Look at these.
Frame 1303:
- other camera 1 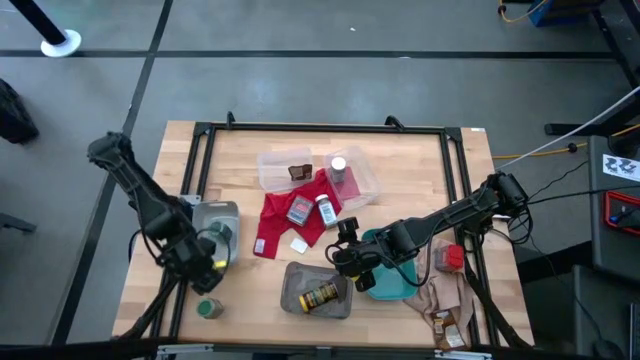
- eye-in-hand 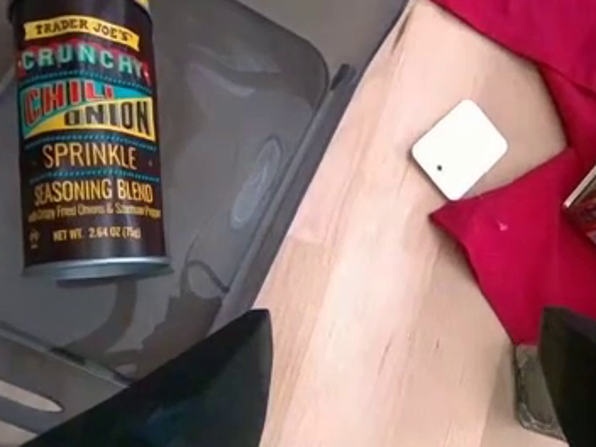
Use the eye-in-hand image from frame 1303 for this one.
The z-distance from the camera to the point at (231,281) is 0.247 meters.
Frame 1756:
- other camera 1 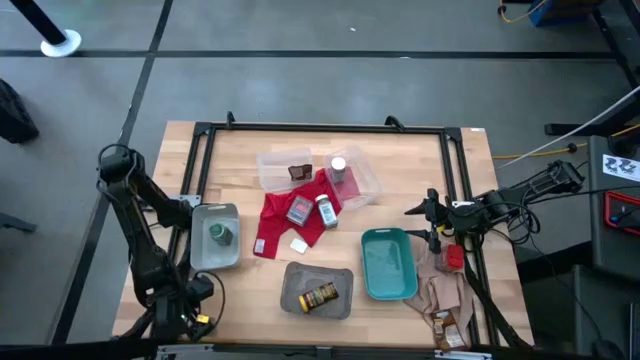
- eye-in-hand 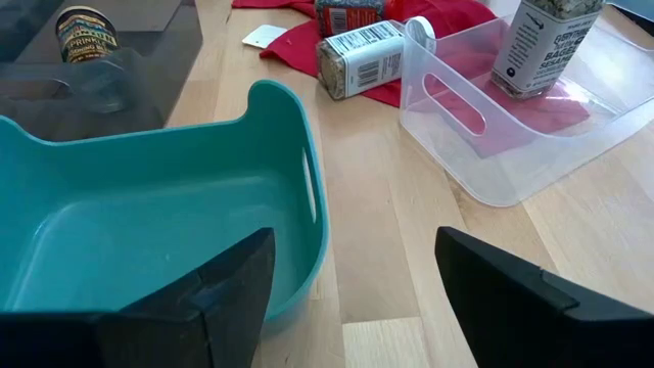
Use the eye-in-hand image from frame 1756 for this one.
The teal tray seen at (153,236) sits 0.229 meters from the camera.
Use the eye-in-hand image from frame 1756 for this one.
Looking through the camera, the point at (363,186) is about 0.255 meters away.
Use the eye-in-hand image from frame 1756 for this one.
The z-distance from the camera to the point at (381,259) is 0.219 meters.
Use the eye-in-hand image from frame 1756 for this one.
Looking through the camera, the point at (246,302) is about 0.078 meters away.
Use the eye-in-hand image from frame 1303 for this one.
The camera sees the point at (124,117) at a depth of 0.201 meters.
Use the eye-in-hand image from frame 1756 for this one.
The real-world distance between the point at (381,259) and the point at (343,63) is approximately 0.167 meters.
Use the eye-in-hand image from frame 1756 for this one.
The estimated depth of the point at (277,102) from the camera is 0.206 meters.
